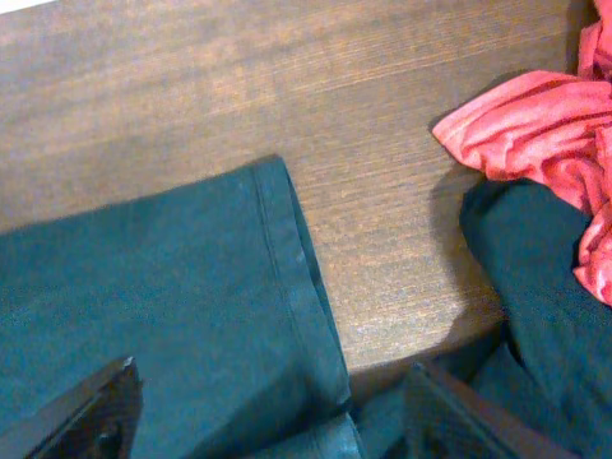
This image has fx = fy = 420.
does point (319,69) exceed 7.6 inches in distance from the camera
Yes.
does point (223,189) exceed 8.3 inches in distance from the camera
Yes.
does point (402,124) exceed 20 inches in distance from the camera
No.
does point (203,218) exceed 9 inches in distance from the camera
Yes.
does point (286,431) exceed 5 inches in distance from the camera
Yes.
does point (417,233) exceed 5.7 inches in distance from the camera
Yes.
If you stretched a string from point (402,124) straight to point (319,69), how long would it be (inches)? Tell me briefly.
About 3.1 inches.
